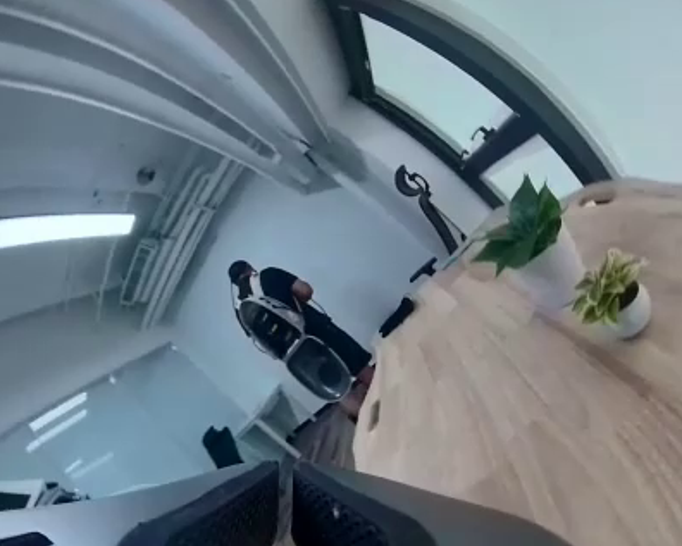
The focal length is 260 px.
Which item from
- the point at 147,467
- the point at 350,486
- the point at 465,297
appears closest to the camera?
the point at 350,486

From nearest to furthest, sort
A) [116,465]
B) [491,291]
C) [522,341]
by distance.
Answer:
[522,341], [491,291], [116,465]

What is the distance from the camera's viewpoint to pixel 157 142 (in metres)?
2.189

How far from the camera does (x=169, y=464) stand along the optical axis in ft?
6.146

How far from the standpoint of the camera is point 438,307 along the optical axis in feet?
2.739

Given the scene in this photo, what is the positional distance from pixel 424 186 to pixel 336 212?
1528 mm

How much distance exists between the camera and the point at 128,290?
265.7 centimetres

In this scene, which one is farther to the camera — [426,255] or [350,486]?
[426,255]

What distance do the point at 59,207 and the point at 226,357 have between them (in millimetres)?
2758

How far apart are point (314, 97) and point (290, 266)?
1945 mm

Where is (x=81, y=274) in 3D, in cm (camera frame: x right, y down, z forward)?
(-292.5, -16.1, 213.2)

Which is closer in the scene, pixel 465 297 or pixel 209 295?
pixel 465 297

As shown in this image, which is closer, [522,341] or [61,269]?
[522,341]

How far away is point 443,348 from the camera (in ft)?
1.914

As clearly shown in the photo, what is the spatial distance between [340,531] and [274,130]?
2000 millimetres

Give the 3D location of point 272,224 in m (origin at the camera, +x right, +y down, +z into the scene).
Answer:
(-0.784, -0.590, 3.065)

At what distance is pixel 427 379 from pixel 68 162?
2792 millimetres

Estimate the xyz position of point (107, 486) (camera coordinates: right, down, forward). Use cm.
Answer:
(-208.5, 187.1, 122.9)

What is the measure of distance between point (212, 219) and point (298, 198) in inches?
46.17

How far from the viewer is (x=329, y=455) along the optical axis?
7.005 feet

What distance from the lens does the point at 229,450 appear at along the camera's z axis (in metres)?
2.062

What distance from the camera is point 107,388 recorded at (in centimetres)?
202.1

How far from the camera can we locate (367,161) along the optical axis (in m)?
2.101
